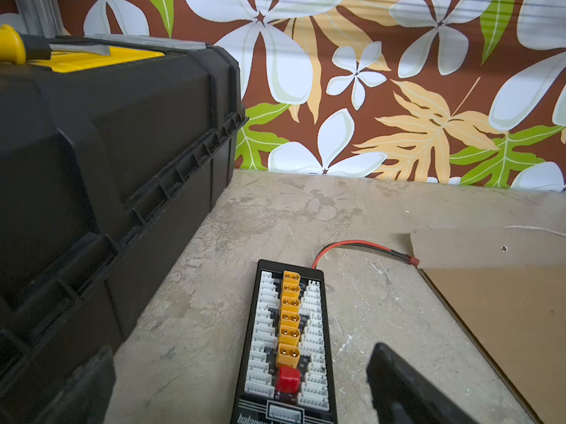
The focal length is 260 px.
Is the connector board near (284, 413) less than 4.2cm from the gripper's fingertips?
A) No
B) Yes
A
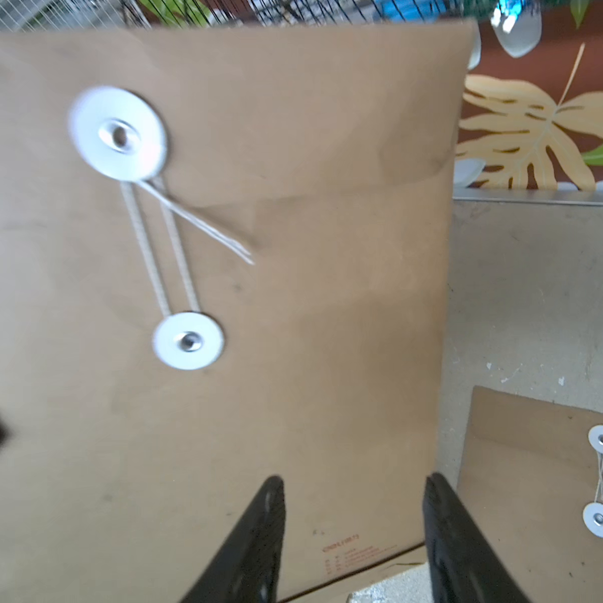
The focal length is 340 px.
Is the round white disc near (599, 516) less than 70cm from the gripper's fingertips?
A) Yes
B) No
A
